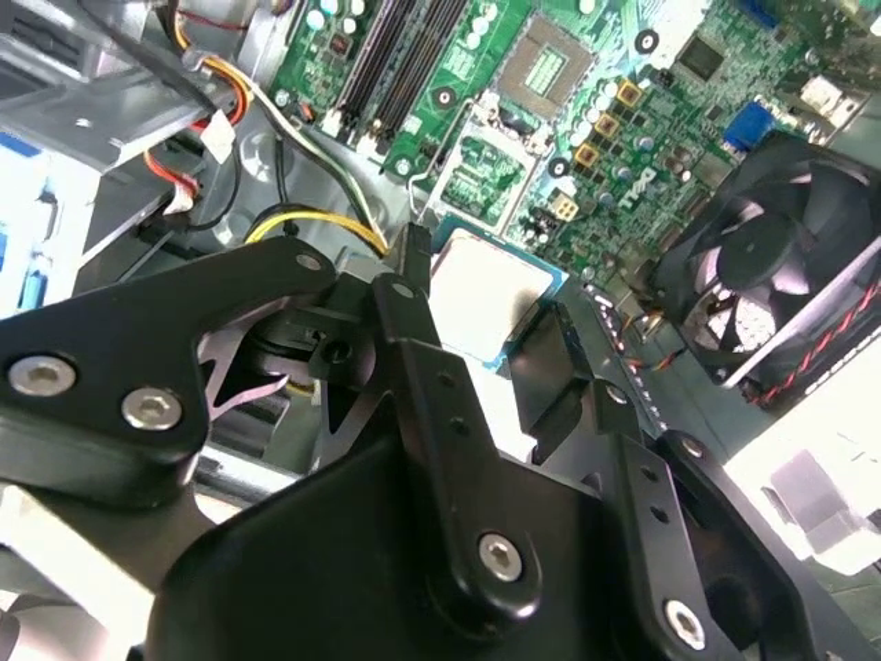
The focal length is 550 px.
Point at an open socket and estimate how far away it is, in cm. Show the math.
Location: (558, 61)
Opposite edges: (513, 50), (576, 88)
Size in pixels = sqrt((576 - 513)**2 + (88 - 50)**2) = 74 px
Real size ~ 3.8 cm
Distance = focal length * real size / size in pixels = 550 * 3.8 / 74 = 28.2 cm
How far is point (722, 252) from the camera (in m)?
0.245
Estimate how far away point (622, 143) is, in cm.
30.1
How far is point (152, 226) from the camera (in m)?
0.272
